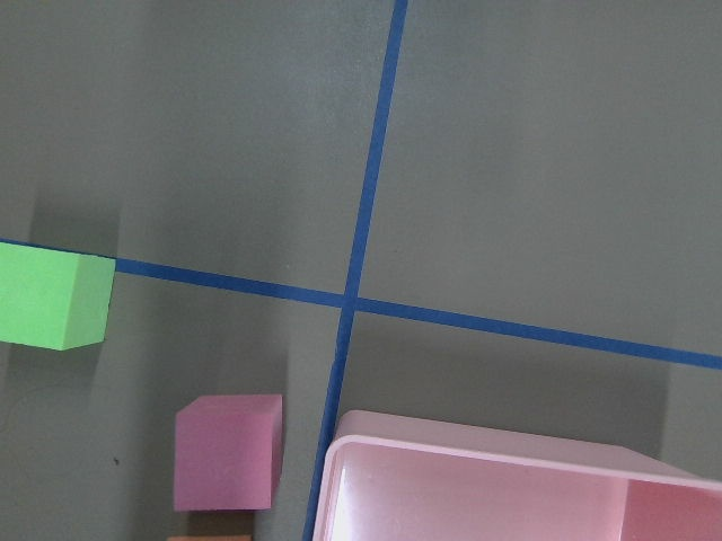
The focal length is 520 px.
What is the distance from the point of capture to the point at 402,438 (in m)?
0.298

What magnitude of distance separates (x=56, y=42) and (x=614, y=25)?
42.6cm

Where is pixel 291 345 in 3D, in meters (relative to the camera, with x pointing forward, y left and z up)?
(0.389, 0.052, -0.058)

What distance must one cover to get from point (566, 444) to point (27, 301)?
37.1 cm

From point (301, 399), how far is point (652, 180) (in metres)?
0.320

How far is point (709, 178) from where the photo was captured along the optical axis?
1.345ft

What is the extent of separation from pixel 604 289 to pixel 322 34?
292 mm

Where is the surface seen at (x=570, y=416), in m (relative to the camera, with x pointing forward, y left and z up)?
(0.400, -0.161, -0.114)

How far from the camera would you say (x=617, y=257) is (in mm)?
404

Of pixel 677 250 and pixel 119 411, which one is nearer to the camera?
pixel 119 411

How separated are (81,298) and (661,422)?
43.2 cm

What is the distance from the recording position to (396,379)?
39.3 centimetres

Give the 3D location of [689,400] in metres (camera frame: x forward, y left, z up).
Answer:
(0.405, -0.257, -0.103)

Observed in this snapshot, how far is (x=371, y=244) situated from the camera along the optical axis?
0.394 m

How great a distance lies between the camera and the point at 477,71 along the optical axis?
1.316ft

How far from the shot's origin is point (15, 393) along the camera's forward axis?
0.377 metres

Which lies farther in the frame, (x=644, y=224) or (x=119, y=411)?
(x=644, y=224)

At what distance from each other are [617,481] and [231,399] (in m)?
0.300

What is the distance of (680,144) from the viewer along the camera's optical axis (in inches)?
16.11

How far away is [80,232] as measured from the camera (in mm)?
382
